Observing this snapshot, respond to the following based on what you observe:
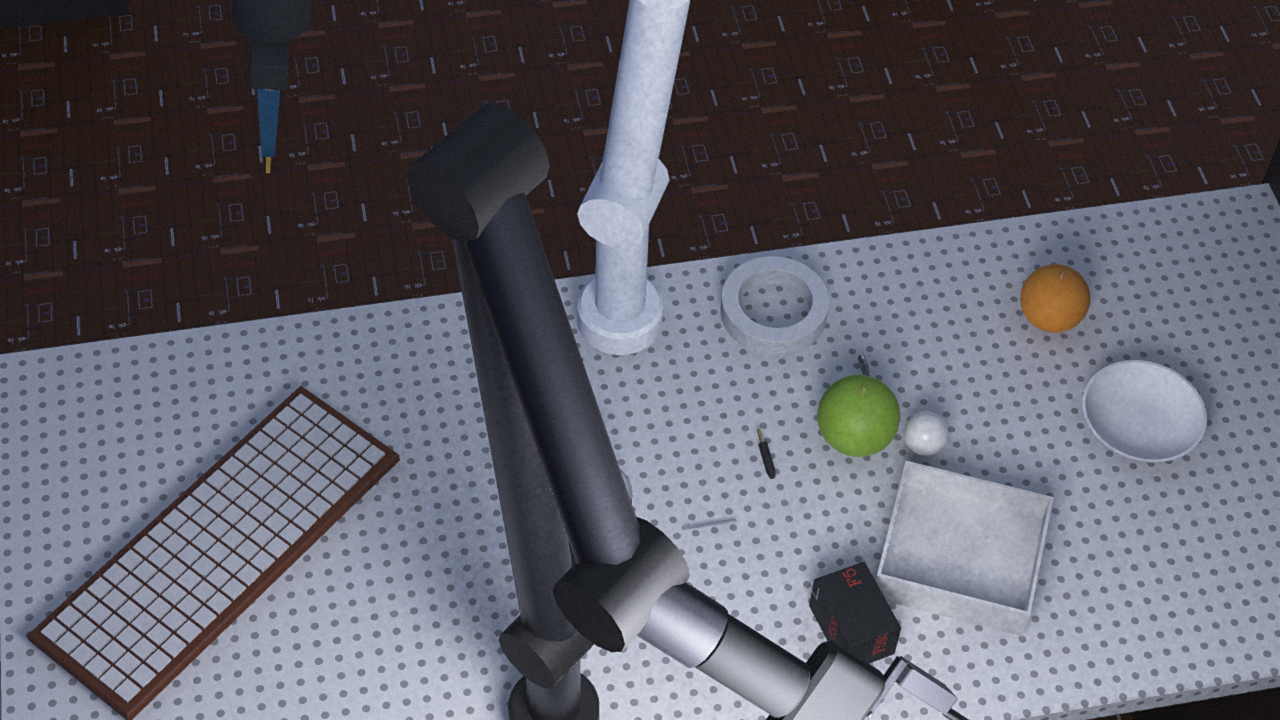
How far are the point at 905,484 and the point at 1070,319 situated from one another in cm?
25.2

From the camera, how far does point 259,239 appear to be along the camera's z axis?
3.39 meters

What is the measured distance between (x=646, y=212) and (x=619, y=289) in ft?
0.41

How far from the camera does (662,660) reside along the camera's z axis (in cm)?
190.9

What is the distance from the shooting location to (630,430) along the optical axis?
205.7cm

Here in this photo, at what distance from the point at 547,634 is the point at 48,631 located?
1.641ft

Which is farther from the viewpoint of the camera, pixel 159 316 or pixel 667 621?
pixel 159 316

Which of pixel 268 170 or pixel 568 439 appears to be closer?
pixel 568 439

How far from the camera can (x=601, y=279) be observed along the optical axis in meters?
2.05

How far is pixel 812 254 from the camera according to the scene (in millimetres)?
2194

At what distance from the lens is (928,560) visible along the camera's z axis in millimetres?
1975

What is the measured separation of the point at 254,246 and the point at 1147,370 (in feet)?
5.67

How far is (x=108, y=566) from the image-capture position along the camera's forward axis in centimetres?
193.5

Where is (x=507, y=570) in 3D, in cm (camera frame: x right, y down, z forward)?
(-12.4, 19.7, 196.0)

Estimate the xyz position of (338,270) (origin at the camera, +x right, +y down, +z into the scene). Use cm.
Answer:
(-48.5, -14.4, 336.0)

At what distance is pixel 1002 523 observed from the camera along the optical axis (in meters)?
2.00

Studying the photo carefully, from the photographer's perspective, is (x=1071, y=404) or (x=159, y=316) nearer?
(x=1071, y=404)
